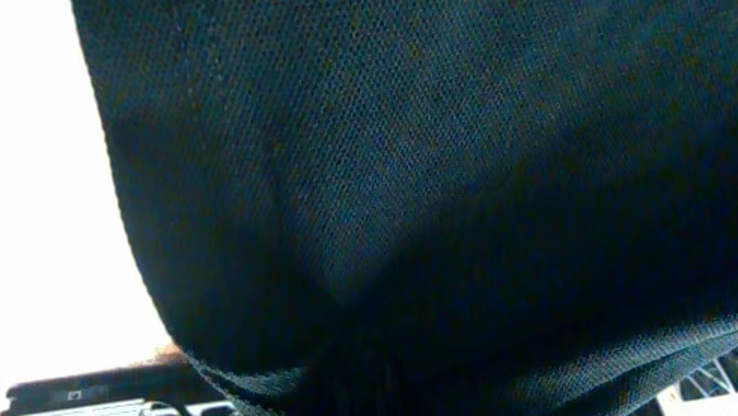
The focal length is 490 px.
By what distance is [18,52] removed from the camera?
0.12 metres

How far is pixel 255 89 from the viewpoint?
9.2 cm

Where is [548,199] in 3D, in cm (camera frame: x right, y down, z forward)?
(4.4, -0.2, 12.1)

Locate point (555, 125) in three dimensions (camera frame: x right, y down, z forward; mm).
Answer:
(42, -18, 109)

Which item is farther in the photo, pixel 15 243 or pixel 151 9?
pixel 15 243

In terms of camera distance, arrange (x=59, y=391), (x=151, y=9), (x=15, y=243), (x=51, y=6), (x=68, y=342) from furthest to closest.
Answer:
1. (x=59, y=391)
2. (x=68, y=342)
3. (x=15, y=243)
4. (x=51, y=6)
5. (x=151, y=9)

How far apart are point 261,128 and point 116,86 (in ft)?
0.09

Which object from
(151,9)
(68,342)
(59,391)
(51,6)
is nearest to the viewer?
(151,9)

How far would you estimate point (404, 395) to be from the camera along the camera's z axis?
0.07m

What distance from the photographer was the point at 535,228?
12.4 centimetres

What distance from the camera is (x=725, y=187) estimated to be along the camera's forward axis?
0.13 metres

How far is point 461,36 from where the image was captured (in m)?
0.09

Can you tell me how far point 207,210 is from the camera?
10.0 cm

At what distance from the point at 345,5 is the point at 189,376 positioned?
320 millimetres

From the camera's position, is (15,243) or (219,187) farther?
(15,243)

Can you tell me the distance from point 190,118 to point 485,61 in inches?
2.30

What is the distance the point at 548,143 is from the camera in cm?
11.2

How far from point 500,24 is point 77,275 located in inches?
8.13

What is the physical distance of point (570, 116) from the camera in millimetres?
109

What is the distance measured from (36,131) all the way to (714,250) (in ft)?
0.63

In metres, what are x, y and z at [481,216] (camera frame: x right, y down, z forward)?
(0.027, 0.002, 0.119)

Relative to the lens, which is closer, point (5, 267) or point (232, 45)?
point (232, 45)

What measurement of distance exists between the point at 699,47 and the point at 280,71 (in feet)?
0.30
